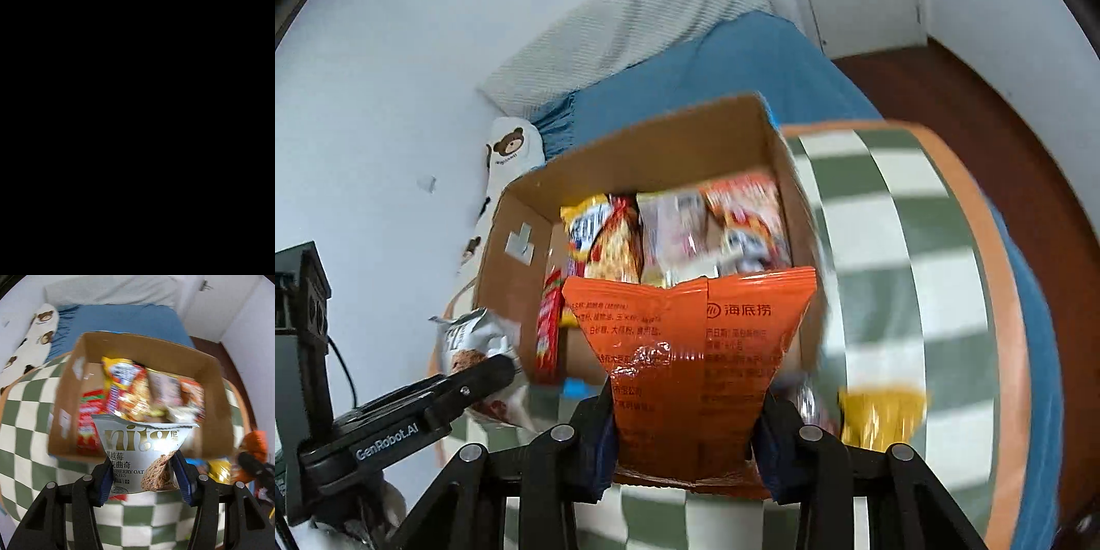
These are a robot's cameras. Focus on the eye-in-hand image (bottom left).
The distance from the camera to the cardboard box at (158, 345) is 26.7 cm.
The straight-line distance between the cardboard box at (158, 345) and the blue sheet at (122, 319) is 102.1 cm.
The depth of the surface at (40, 471) exceeds that of the silver cranberry oat cookie bag at (141, 451) by 13.7 cm.
The blue sheet at (122, 319) lies at roughly 97.7 cm from the camera.
